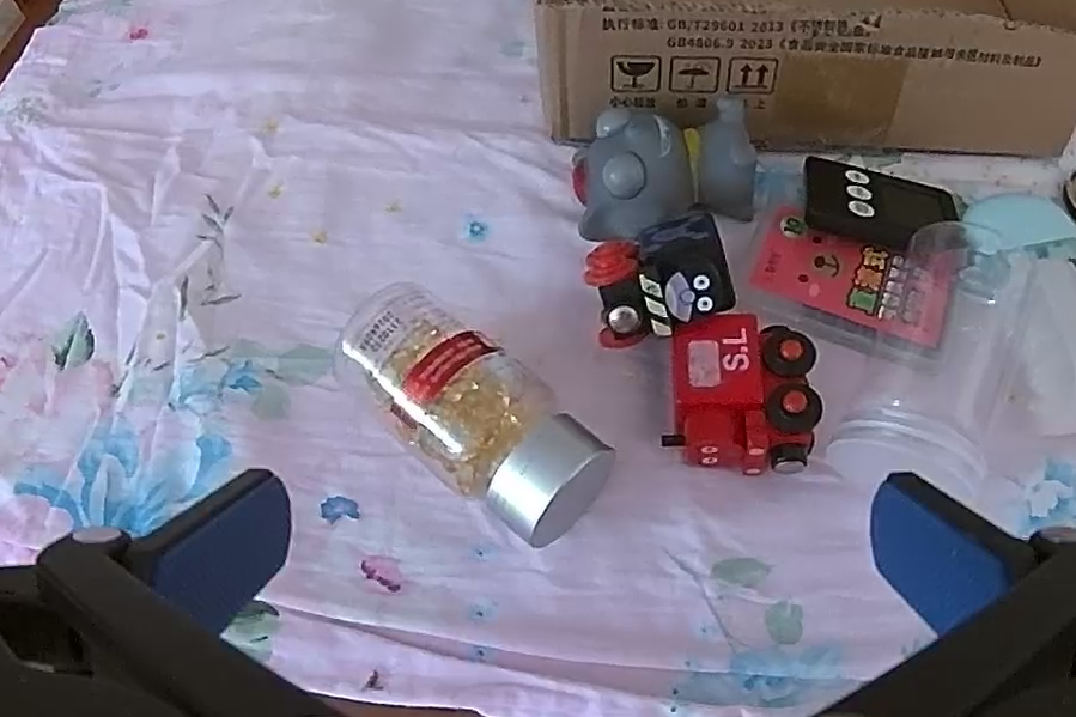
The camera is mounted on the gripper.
If I pad the canvas so the pink card pack ends up centred, which side needs no padding, right or left?
left
Reading the picture like a line of English text, which of the grey toy or the pink card pack would you reach first?
the grey toy
Calling sorted(objects, key=lambda o: o.y) on pixel coordinates with y pointing down, which is last, the silver cap at (551, 480) or the black toy train at (670, 285)?
the silver cap
In a horizontally flipped print of this photo, which half, right or left, should you tell a friend to check for the part of the empty cardboard box at (814, 56)?
left
